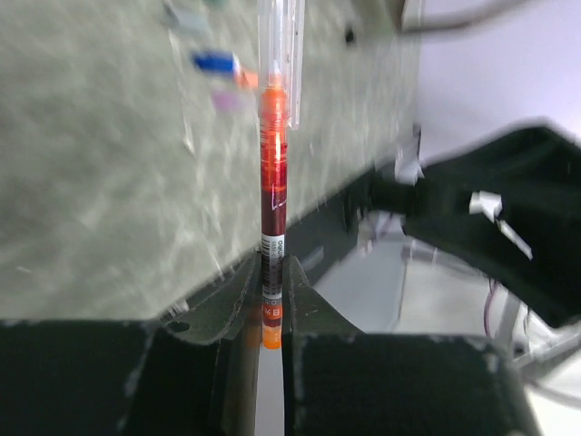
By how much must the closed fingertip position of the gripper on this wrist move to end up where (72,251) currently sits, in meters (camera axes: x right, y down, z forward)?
(-0.119, 0.000, 0.054)

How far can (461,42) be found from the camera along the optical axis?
26.39 inches

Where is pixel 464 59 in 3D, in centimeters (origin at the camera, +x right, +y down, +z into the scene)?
(33.8, -31.0, 67.9)

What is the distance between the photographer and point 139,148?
225 millimetres

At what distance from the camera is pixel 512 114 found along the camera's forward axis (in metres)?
0.674

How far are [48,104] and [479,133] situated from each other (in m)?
0.755

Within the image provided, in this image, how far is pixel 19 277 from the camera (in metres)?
0.183

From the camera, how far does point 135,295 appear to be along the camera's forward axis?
24.7 cm

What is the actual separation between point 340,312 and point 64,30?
53.8 centimetres

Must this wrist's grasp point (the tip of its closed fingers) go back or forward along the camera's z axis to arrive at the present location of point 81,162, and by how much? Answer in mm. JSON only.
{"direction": "forward", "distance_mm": 48}

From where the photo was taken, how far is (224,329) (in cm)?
7.3

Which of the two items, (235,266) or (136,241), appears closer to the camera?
(136,241)

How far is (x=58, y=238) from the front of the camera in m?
0.196

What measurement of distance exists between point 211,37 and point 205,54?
14 mm

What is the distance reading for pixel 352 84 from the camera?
18.21 inches

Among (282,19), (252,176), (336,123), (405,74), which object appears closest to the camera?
(282,19)

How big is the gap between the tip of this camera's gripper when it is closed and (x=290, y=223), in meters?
0.254

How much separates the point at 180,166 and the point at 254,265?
0.156 m

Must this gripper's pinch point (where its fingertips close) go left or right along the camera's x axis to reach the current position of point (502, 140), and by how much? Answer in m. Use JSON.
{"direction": "right", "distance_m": 0.145}

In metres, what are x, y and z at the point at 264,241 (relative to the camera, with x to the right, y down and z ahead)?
(-0.009, 0.008, 0.135)

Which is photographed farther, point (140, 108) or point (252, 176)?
point (252, 176)

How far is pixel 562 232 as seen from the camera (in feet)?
0.747

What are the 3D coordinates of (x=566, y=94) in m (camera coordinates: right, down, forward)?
(0.489, -0.220, 0.618)

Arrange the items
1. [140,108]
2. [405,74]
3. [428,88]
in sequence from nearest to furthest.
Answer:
1. [140,108]
2. [405,74]
3. [428,88]

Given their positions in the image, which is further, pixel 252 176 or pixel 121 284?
pixel 252 176

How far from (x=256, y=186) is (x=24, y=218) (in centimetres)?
19.1

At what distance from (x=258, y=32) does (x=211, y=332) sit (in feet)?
0.938
